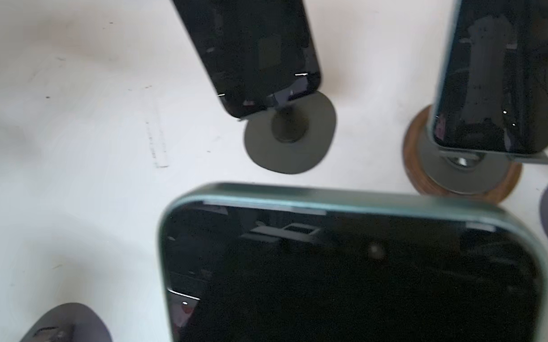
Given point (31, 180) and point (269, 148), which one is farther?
point (31, 180)

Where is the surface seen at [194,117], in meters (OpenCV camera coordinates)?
(-0.073, -0.049, 0.313)

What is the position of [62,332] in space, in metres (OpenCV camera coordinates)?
(-0.155, 0.114, 0.260)

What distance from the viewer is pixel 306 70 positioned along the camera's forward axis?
0.20 m

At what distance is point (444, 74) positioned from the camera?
0.15 metres

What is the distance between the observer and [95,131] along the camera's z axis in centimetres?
33.7

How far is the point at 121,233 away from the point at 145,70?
0.16 metres

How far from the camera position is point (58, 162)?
334 mm

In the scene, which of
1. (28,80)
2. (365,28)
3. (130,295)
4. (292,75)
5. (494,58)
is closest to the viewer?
(494,58)

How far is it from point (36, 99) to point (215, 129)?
207mm

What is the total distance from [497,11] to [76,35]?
42.8 centimetres

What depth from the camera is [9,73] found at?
0.40 meters

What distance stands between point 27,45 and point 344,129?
0.38 m

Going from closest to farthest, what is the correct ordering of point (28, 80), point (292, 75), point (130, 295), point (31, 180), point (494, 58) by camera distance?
point (494, 58)
point (292, 75)
point (130, 295)
point (31, 180)
point (28, 80)

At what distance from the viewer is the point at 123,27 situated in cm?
38.3

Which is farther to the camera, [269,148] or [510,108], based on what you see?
[269,148]

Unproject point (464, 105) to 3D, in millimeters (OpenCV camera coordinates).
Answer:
(109, -35, 156)

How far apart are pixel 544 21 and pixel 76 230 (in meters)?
0.36

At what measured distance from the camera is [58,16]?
0.41m

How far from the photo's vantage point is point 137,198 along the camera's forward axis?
0.971 ft

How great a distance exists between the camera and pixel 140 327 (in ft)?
0.83

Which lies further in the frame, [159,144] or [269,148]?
[159,144]

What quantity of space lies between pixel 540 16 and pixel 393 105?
13.8 cm
